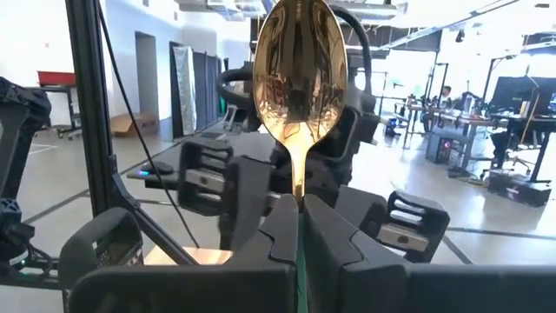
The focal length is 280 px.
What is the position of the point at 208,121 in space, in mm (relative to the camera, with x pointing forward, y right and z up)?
(5919, -1386, 781)

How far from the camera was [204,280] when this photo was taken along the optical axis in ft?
0.114

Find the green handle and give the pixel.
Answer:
[301,236]

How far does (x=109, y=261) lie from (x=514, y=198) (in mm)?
4382

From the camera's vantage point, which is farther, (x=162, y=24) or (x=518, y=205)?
(x=162, y=24)

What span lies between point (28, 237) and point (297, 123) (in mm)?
752

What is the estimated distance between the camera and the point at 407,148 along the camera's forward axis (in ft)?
17.857

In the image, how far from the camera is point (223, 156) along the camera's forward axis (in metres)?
0.212

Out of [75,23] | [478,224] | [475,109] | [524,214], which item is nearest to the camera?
[75,23]

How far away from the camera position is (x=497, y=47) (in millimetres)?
4675

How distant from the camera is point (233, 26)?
19.067 feet

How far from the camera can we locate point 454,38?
16.537 ft

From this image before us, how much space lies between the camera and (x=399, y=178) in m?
3.931

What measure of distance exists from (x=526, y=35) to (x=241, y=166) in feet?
20.085

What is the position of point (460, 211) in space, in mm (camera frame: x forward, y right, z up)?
(3005, 2002, -572)

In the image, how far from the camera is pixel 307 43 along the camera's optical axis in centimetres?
11.4

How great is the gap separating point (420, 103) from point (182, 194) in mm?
5727

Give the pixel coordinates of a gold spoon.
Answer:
(299,70)

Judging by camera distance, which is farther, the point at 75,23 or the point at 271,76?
the point at 75,23
